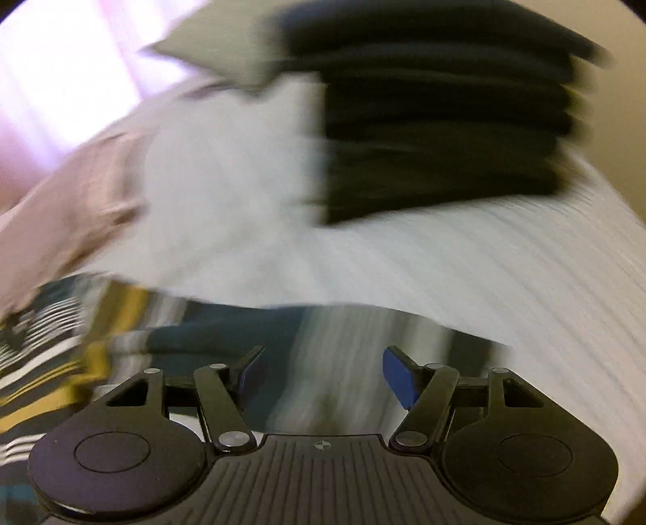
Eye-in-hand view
further back: the outstretched sleeve at (306, 335) or the pink pillow at (72, 201) - The pink pillow.
further back: the surface at (493, 359) or the surface at (253, 317) - The surface at (253, 317).
further back: the surface at (162, 407) or the surface at (70, 190) - The surface at (70, 190).
